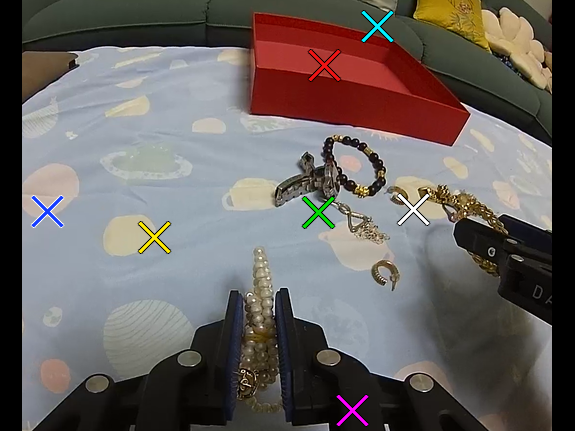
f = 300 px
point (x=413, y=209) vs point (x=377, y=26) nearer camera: Point (x=413, y=209).
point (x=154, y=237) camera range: 17.0cm.
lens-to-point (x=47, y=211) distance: 16.2cm.
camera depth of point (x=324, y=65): 39.2cm.
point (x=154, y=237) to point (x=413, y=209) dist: 19.6cm.
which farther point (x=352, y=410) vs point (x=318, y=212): Point (x=318, y=212).
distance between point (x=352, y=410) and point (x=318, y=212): 16.3cm.
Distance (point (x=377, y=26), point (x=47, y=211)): 101.3cm.
